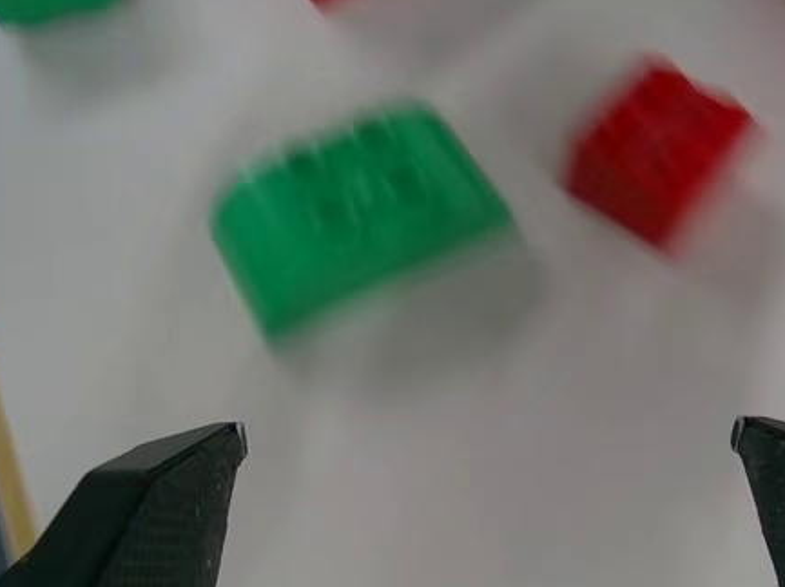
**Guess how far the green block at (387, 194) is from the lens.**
15.9 centimeters

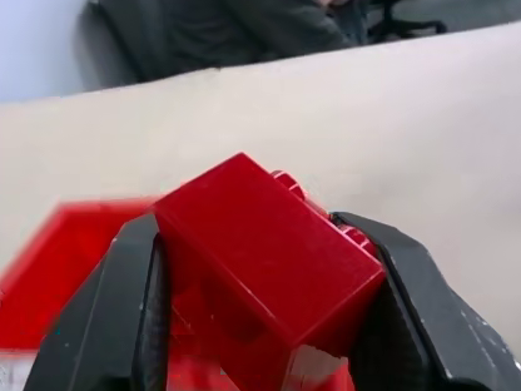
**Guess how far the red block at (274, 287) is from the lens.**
7.3 centimeters

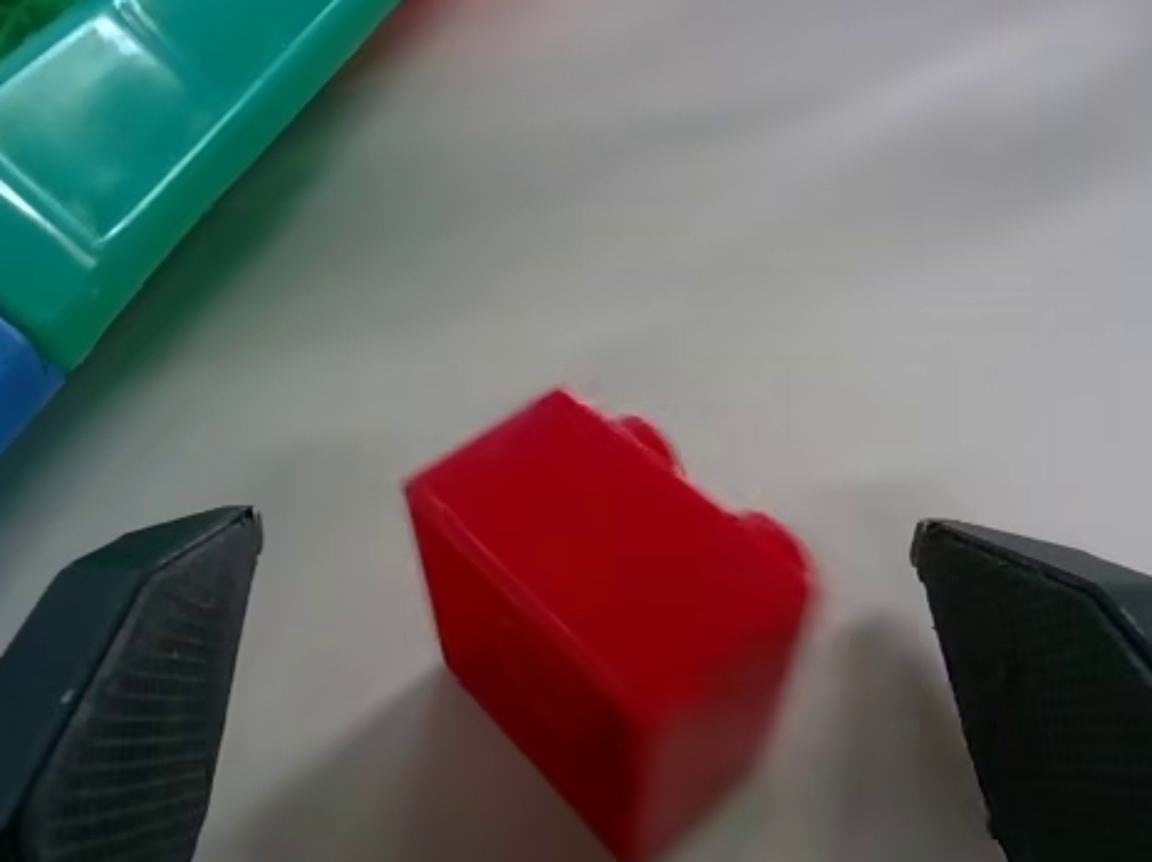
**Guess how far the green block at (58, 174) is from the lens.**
12.3 centimeters

